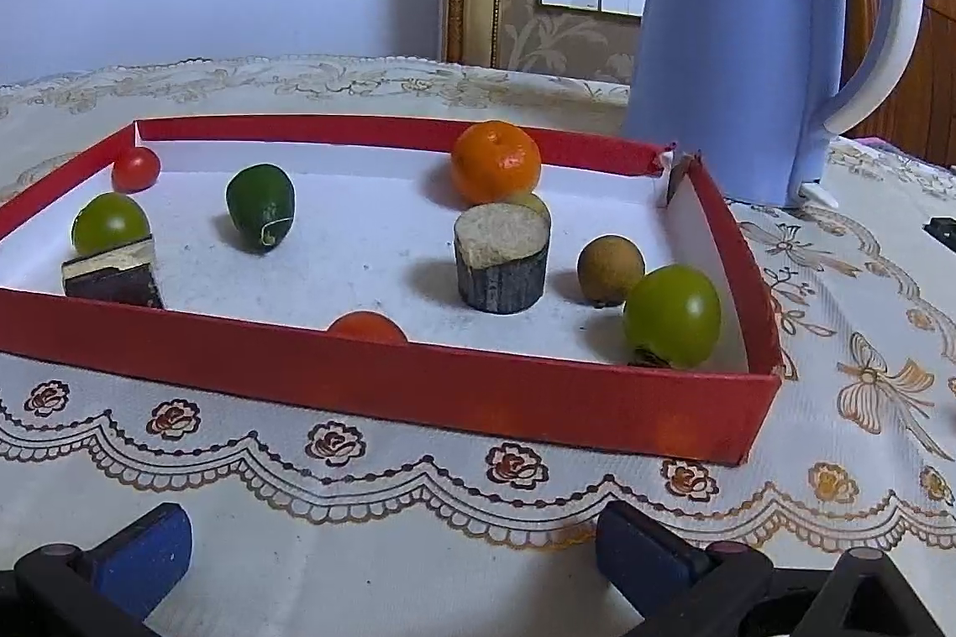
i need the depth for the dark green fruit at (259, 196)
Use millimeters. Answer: 257mm
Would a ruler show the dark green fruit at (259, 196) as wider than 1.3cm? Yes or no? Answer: yes
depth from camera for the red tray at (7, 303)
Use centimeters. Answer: 19.2cm
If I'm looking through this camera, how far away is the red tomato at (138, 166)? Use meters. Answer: 0.322m
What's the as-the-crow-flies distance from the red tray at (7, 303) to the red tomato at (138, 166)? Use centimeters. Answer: 15.8cm
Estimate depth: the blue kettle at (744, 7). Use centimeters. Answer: 27.8cm
